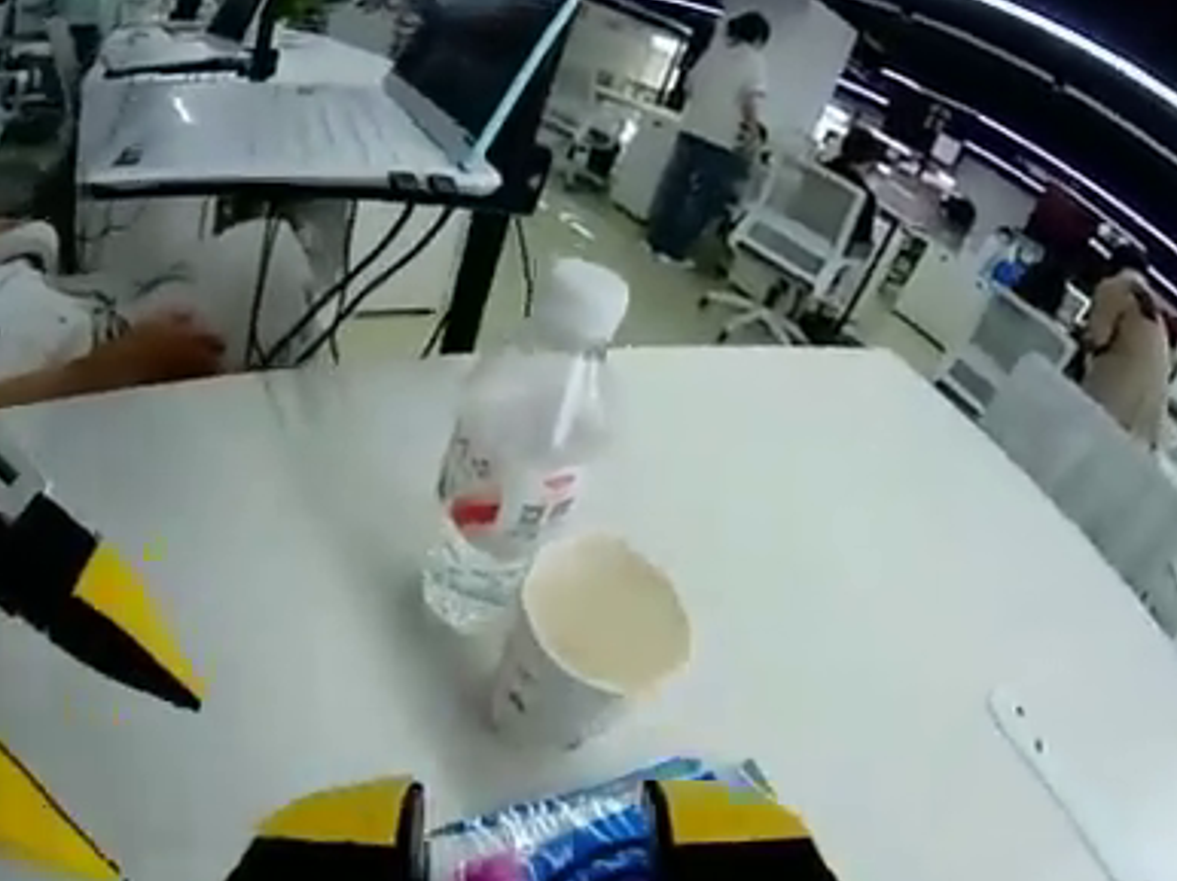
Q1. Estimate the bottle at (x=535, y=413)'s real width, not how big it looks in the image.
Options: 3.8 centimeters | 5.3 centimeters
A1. 5.3 centimeters

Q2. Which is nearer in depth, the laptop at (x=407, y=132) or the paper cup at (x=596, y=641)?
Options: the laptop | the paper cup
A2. the paper cup

